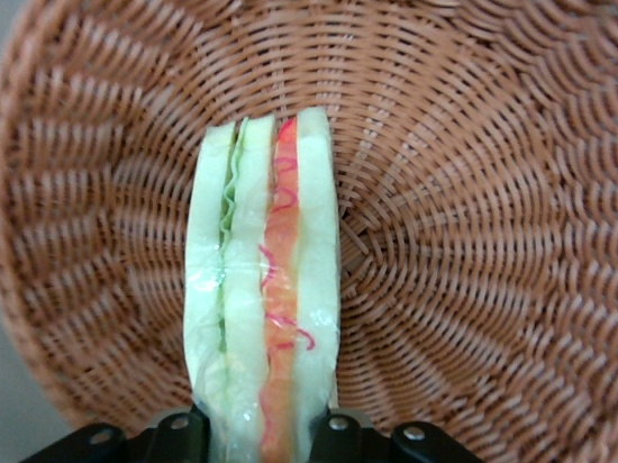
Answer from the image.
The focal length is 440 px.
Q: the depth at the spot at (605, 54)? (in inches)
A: It's 6.1 in away.
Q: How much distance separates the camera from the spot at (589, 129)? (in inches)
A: I'd say 6.9 in.
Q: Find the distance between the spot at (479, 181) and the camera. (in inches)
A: Its depth is about 7.7 in.
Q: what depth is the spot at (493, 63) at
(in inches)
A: Approximately 7.3 in.
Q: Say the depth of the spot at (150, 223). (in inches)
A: That's 8.5 in.
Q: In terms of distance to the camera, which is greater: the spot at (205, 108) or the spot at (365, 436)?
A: The spot at (205, 108) is the farther one.
